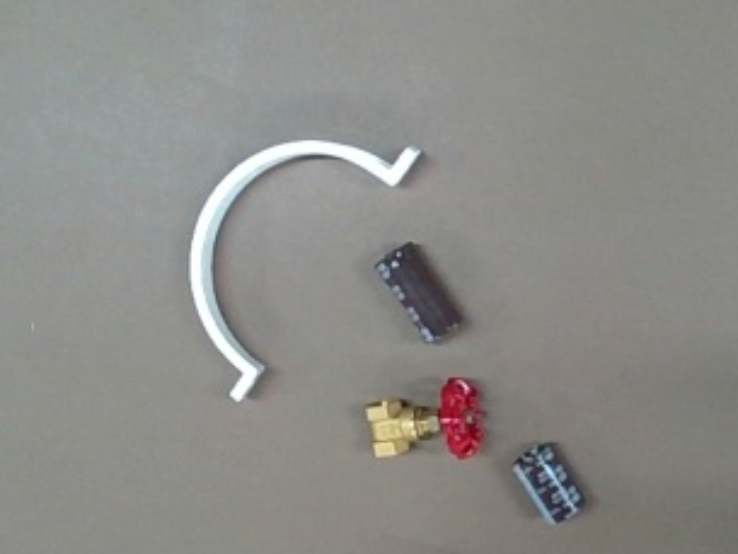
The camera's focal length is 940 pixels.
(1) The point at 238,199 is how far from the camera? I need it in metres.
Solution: Looks like 0.636 m.
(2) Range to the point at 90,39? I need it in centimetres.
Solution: 64.4 cm or so.
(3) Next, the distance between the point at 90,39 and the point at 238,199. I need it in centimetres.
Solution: That's roughly 14.1 cm.
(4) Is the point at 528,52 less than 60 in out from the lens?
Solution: yep
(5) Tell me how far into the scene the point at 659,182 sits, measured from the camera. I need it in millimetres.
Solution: Somewhere near 600 mm.
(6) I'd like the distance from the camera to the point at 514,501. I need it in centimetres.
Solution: That's 62.0 cm.
